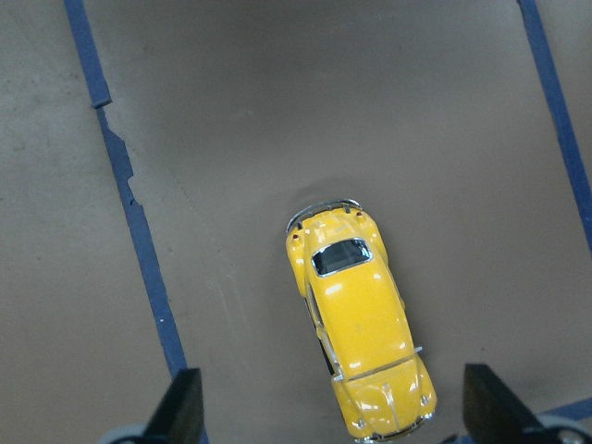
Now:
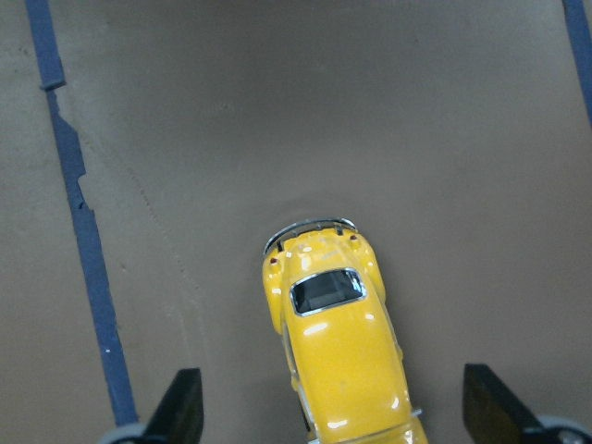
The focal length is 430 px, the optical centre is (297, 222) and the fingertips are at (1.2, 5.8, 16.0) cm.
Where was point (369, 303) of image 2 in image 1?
[376, 265]
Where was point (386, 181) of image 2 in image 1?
[383, 167]
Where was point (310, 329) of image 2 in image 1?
[329, 287]
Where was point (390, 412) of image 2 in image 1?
[398, 352]
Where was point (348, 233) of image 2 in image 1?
[354, 211]
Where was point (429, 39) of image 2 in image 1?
[411, 45]
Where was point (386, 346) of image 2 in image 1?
[391, 299]
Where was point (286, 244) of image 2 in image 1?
[304, 223]
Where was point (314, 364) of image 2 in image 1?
[335, 315]
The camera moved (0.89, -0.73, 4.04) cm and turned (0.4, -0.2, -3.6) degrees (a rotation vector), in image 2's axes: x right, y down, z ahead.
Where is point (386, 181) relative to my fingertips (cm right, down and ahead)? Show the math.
In image 1: (383, 167)
Lens distortion: small
With the camera's turn undone = (383, 167) rotated by (-0.4, 0.2, 3.6) degrees = (388, 176)
Shift in y = 176 − 181 = -5 px, too small to triangulate
Depth by eye ≈ 19.5 cm
Right of the camera = (x − centre x) × depth / focal length = (386 − 297) × 19.5 / 430 = 4.0 cm
Down from the camera = (y − centre y) × depth / focal length = (181 − 222) × 19.5 / 430 = -1.9 cm
From the fingertips = (right, down, depth) − fingertips = (4.0, -1.9, 19.5) − (1.2, 5.8, 16.0) = (2.8, -7.7, 3.5) cm
Between the fingers? no
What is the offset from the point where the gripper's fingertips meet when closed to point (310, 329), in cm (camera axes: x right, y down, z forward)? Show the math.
In image 1: (329, 287)
Lens distortion: small
With the camera's turn undone = (329, 287) rotated by (-0.4, 0.2, 3.6) degrees = (326, 292)
Shift in y = 292 − 329 = -37 px
Pixels from centre = 292 − 222 = 70 px
Depth = (focal length × move down − pixels from centre × move ahead) / shift = (430 × (-0.73) − 70 × 4.04) / (-37) = (-313.9 − 282.8) / (-37) = -596.7 / (-37) = 16.1 cm
Right of the camera = (x − centre x) × depth / focal length = (310 − 297) × 16.1 / 430 = 0.5 cm
Down from the camera = (y − centre y) × depth / focal length = (329 − 222) × 16.1 / 430 = 4.0 cm
From the fingertips = (right, down, depth) − fingertips = (0.5, 4.0, 16.1) − (1.2, 5.8, 16.0) = (-0.7, -1.8, 0.1) cm
Between the fingers? maybe
